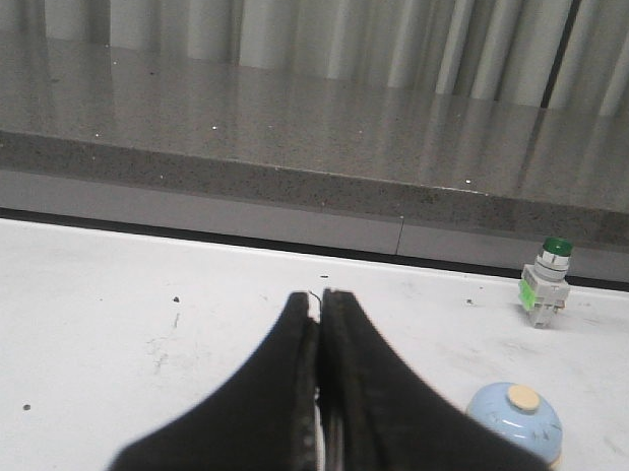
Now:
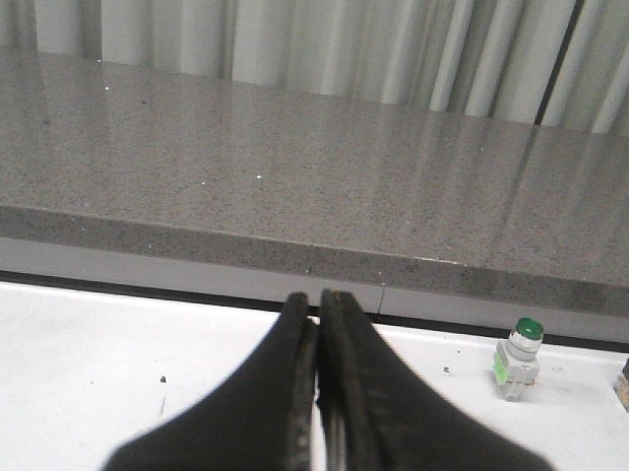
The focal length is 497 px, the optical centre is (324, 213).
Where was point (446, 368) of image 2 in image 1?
[469, 301]
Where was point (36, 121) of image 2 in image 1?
[44, 79]
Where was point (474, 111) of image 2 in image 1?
[479, 95]
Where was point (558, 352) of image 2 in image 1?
[584, 292]
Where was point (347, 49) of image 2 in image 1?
[352, 33]
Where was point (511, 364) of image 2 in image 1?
[540, 285]
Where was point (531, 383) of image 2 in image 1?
[561, 306]
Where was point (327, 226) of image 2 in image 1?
[343, 162]
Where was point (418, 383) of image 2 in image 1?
on the gripper
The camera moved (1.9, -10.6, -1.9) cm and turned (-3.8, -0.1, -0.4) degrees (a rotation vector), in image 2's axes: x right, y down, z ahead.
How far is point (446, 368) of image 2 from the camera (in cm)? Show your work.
Match in image 1: (469, 301)
Lens distortion: small
Corrected for the turn = (469, 301) rotated by (3.8, 0.1, 0.4) degrees = (468, 268)
Parallax in y = 268 - 368 = -100 px
Pixels from centre = 268 - 213 = 55 px
Depth = (focal length · move down - pixels from centre · move ahead) / parallax = (497 · (-10.6) - 55 · (-1.9)) / (-100) = (-5268.2 - (-104.5)) / (-100) = -5163.7 / (-100) = 51.6 cm
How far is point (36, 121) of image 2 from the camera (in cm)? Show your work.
Match in image 1: (44, 79)
Lens distortion: small
Corrected for the turn = (44, 79) rotated by (3.8, 0.1, 0.4) degrees = (40, 41)
Parallax in y = 41 - 121 = -80 px
Pixels from centre = 41 - 213 = -172 px
Depth = (focal length · move down - pixels from centre · move ahead) / parallax = (497 · (-10.6) - (-172) · (-1.9)) / (-80) = (-5268.2 - 326.8) / (-80) = -5595 / (-80) = 69.9 cm
